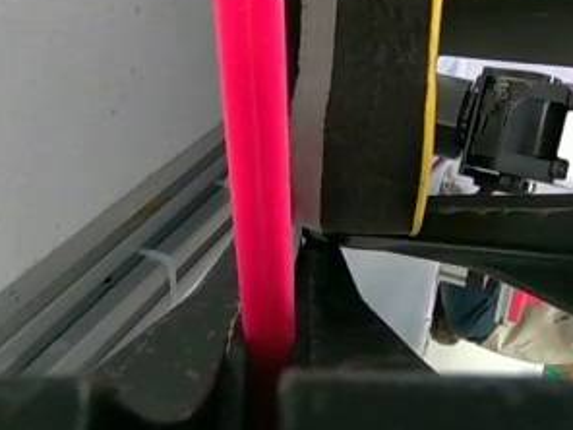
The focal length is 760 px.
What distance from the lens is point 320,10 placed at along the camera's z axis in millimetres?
86

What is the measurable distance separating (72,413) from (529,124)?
0.505 m

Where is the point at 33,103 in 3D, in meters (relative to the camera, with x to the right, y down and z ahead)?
(-0.077, -0.034, 0.233)

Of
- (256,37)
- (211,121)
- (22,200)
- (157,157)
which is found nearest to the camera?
(256,37)

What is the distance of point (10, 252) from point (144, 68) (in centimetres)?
8.4

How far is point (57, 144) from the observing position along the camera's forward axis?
0.248 meters

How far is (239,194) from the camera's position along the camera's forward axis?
0.269ft

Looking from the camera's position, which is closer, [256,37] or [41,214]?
[256,37]

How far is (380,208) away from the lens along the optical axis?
9.2 centimetres

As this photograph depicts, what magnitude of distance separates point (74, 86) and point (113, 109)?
2.5 centimetres

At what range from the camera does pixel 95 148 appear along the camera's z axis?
10.54 inches

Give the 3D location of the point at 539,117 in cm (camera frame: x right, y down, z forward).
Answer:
(17.0, -6.6, 50.2)

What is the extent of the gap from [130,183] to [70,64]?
62 millimetres

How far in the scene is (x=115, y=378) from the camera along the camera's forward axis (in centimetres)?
8.1

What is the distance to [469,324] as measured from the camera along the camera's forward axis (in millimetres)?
1817

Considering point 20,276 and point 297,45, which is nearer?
point 297,45

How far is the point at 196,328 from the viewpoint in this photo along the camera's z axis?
9.8 centimetres

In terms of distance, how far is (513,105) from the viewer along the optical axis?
517 mm

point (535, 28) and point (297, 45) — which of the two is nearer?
point (297, 45)

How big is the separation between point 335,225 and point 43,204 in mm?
179

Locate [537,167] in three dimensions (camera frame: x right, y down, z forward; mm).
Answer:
(168, -32, 503)

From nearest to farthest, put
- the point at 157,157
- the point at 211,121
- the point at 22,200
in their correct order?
1. the point at 22,200
2. the point at 157,157
3. the point at 211,121

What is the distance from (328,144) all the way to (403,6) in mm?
18
